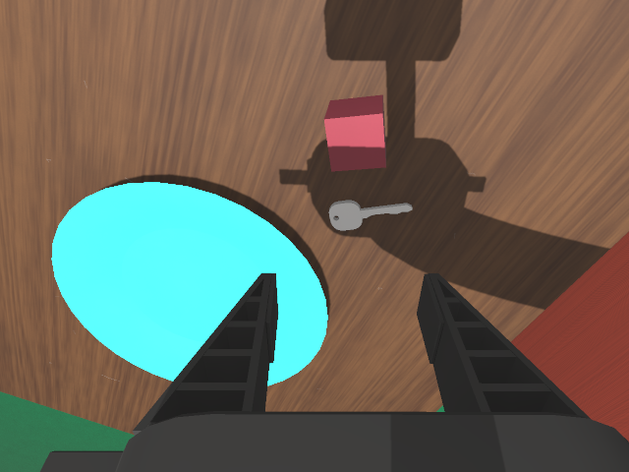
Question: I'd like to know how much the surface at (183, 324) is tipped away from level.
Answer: ~0 degrees

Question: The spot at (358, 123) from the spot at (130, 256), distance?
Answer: ~21.9 cm

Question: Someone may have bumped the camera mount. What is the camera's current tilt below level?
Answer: ~54 degrees

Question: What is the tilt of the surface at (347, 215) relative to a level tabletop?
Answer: ~0 degrees

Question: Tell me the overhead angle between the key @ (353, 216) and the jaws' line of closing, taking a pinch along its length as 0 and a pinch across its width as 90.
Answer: ~13 degrees

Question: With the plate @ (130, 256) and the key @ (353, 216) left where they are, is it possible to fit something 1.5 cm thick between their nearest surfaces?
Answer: yes

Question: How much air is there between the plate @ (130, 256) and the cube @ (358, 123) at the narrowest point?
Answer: ~6.2 cm

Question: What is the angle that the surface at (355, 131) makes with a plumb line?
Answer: ~90 degrees

